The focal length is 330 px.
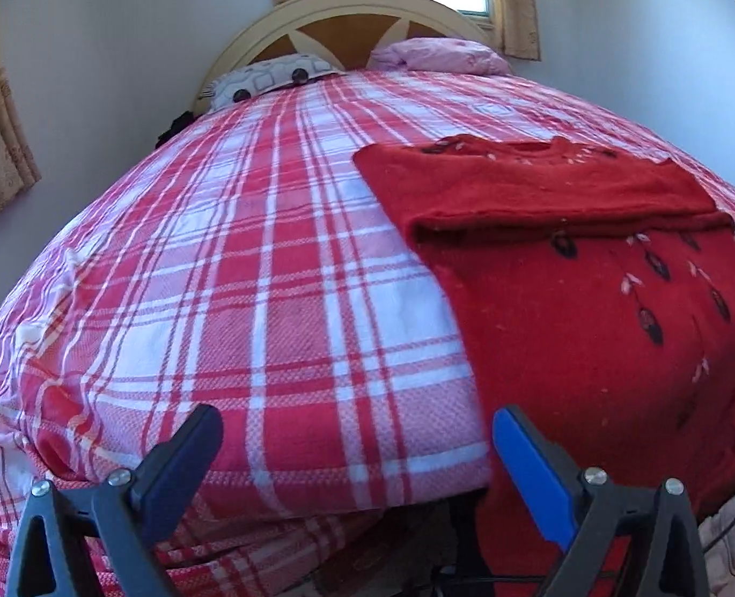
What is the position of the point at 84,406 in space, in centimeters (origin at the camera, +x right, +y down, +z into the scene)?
(-17.1, 6.3, 13.5)

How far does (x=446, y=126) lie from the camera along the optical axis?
441mm

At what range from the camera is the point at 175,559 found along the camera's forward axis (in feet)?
0.353

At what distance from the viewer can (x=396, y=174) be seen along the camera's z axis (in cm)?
25.1

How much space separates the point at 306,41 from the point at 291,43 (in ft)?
0.271

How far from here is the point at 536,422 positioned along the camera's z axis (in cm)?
11.9

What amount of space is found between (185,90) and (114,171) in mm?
624

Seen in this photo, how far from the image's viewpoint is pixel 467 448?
123 millimetres

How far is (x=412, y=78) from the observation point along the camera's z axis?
0.980 metres

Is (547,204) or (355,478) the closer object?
(355,478)

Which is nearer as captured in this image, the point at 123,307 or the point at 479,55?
the point at 123,307

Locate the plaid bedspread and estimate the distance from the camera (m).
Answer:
[237, 281], 0.205 m

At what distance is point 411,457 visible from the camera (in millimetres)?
123

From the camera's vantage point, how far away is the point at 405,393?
0.138 meters

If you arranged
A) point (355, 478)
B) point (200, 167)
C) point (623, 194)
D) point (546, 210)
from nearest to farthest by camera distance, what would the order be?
1. point (355, 478)
2. point (546, 210)
3. point (623, 194)
4. point (200, 167)

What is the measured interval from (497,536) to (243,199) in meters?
0.342

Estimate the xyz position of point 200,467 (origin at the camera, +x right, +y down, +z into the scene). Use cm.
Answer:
(-5.2, 5.2, 8.2)

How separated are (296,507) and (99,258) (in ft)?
1.061
